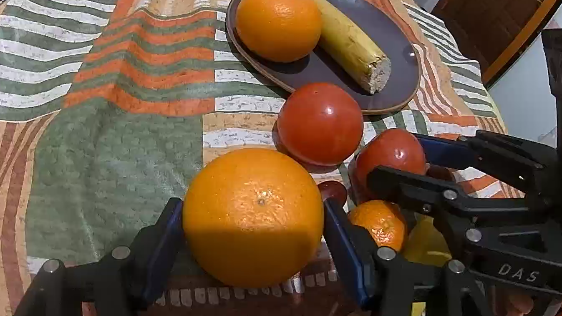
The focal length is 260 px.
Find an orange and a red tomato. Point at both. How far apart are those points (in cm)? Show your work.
Orange: pixel (253, 211), depth ≈ 9.2 cm
Red tomato: pixel (320, 120), depth ≈ 12.9 cm
Gap across the image ≈ 4.9 cm
Depth gap = 12.9 − 9.2 = 3.7 cm
Straight-line distance = √(gap across the image² + depth gap²) = √(4.9² + 3.7²) = 6.1 cm
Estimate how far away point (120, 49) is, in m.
0.168
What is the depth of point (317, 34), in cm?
17.8
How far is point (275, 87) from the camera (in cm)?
18.4
